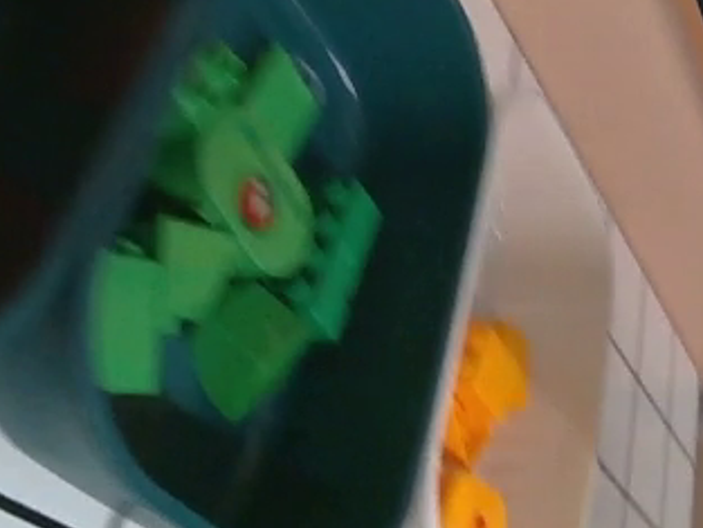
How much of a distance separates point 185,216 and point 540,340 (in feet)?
0.920

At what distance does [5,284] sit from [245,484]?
0.166 meters

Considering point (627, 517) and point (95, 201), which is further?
point (627, 517)

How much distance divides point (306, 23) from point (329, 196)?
8.4cm

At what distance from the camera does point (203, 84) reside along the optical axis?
0.266 metres

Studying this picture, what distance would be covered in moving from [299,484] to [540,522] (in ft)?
0.579

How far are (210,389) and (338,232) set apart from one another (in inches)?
3.05

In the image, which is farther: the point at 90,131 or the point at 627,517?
the point at 627,517

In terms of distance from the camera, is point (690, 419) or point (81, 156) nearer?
point (81, 156)

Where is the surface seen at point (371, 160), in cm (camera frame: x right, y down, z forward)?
(0.8, -4.7, 40.7)

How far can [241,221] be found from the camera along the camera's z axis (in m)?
0.292

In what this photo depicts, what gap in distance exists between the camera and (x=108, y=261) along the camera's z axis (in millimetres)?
242

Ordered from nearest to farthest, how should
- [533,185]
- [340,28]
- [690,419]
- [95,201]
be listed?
[95,201], [340,28], [533,185], [690,419]

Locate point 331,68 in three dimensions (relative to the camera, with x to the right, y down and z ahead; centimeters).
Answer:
(-1.0, -8.7, 39.6)

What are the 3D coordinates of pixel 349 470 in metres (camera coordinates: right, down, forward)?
(-0.002, 0.073, 0.321)

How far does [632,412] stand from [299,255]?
0.512 metres

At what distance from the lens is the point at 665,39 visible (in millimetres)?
575

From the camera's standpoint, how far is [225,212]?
0.935 ft

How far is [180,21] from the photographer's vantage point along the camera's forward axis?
0.226 m

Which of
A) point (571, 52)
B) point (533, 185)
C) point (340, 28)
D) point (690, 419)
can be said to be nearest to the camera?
point (340, 28)

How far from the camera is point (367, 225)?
36.0cm

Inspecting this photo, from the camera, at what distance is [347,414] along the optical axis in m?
0.335

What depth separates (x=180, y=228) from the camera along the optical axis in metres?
0.267
